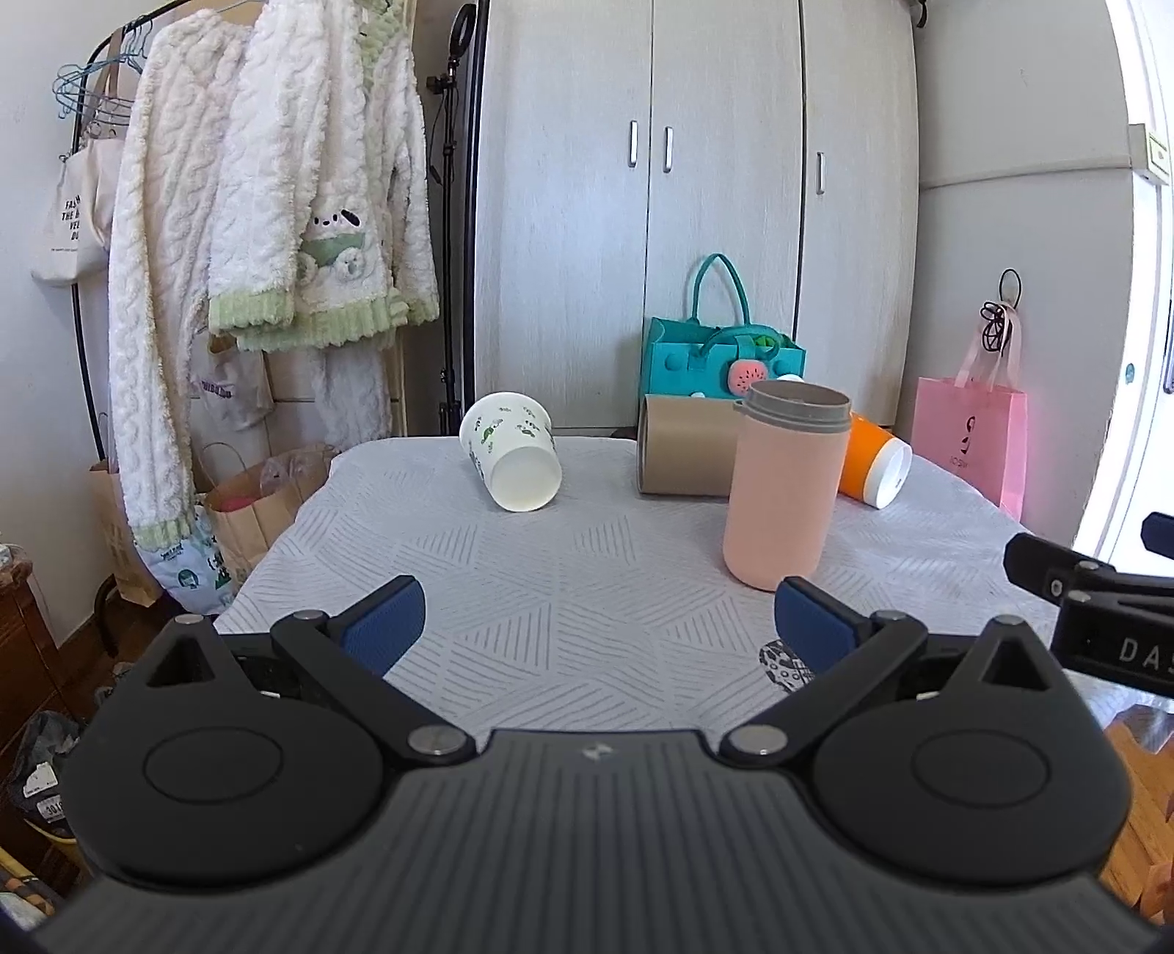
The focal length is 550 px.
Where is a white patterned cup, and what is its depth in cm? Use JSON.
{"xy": [514, 452], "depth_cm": 36.4}
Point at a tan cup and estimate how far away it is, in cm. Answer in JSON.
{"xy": [687, 445], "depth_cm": 38.8}
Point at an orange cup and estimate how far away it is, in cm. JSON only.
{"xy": [874, 467], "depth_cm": 39.3}
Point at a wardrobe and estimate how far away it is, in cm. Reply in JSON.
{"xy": [661, 184], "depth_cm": 99.7}
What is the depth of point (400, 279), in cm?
92.8
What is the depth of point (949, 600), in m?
0.283
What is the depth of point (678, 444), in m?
0.388
